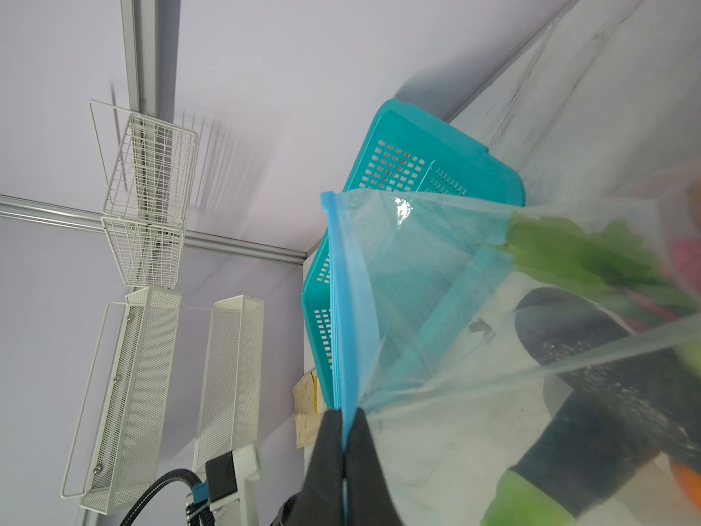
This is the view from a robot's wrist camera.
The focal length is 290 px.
### Could you estimate how much farther the point at (61, 313) is from the camera than the point at (197, 40)? Roughly is fine.
24 centimetres

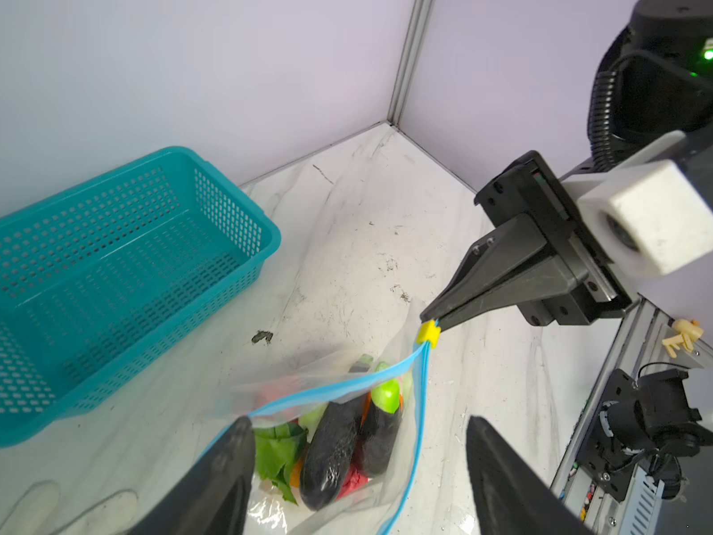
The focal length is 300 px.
### Could you estimate how much farther the point at (320, 44) is from the camera than the point at (537, 453)? Roughly is fine.
12 centimetres

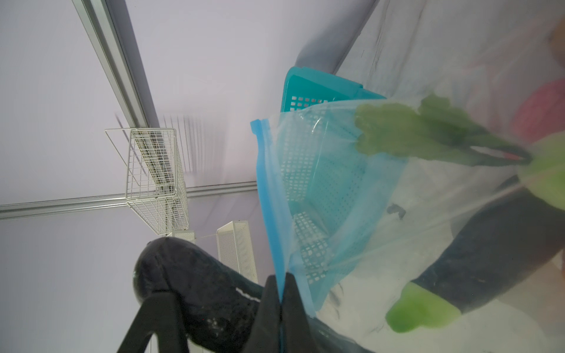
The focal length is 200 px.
### Could you estimate how much farther the point at (216, 113) is from the camera than the point at (103, 55)? Roughly is fine.
19 centimetres

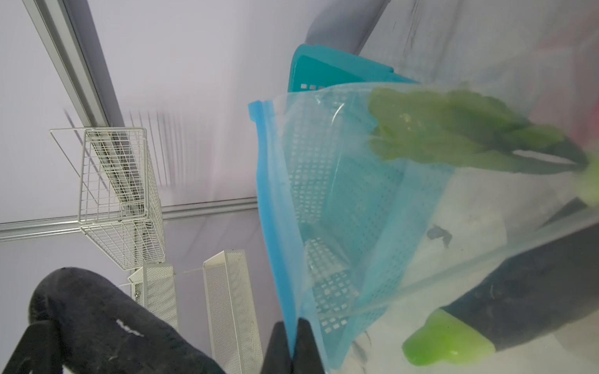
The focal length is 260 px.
### Could you estimate how much farther the point at (250, 97) is from the camera than the point at (236, 33)? Roughly is fine.
11 centimetres

